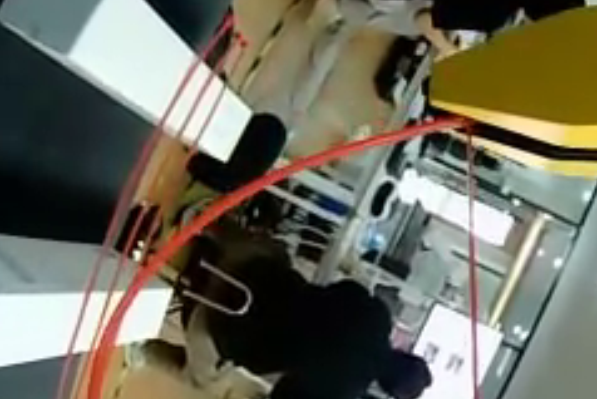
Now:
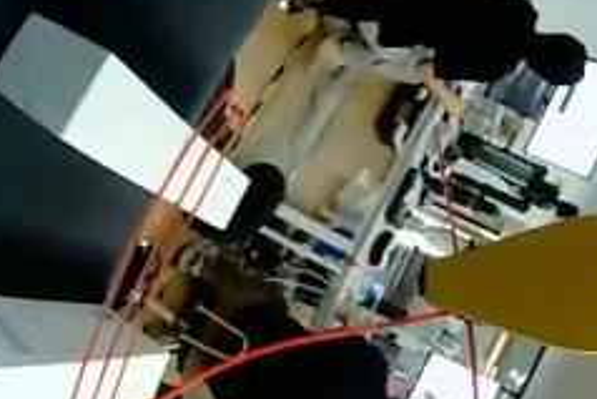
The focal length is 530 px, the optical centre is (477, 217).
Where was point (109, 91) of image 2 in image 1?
[114, 12]
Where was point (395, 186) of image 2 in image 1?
[395, 138]
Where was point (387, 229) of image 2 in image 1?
[388, 180]
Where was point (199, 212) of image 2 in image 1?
[201, 142]
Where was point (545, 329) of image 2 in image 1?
[546, 104]
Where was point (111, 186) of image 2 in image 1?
[114, 119]
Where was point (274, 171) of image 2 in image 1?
[276, 121]
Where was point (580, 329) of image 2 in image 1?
[580, 105]
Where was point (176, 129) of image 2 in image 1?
[180, 54]
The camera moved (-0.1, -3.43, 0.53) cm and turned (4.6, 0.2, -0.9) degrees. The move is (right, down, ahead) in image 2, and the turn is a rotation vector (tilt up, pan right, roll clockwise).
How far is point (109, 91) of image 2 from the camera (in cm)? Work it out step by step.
Same point in image 1: (114, 12)
Lens distortion: too large to triangulate
Estimated depth ≈ 26.5 cm
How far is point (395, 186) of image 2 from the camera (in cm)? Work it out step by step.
Same point in image 1: (395, 138)
Lens distortion: small
Without the rotation = (395, 138) rotated by (-4.6, -0.2, 0.9) degrees = (395, 180)
Parallax in y = 180 - 186 = -6 px, too small to triangulate
Estimated depth ≈ 197.8 cm
